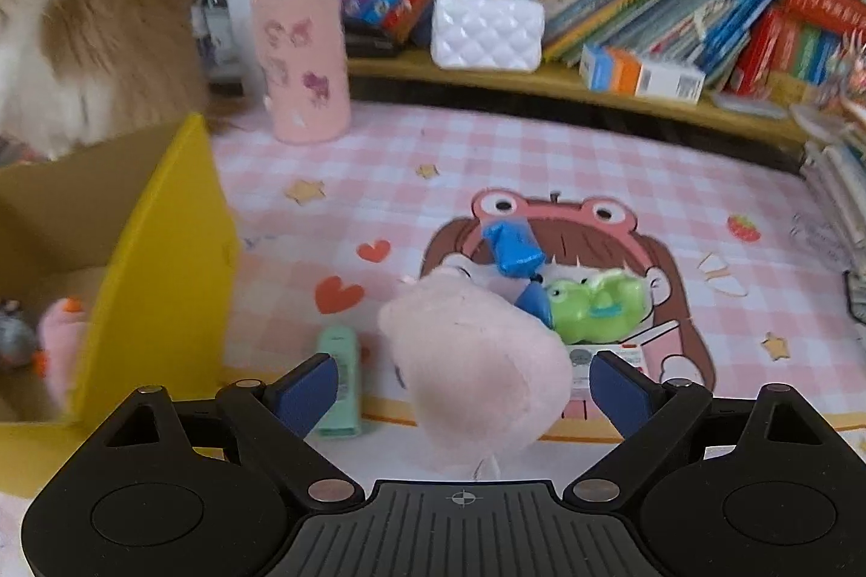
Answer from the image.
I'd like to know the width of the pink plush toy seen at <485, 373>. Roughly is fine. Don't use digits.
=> sixty-eight millimetres
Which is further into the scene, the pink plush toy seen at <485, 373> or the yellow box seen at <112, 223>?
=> the yellow box
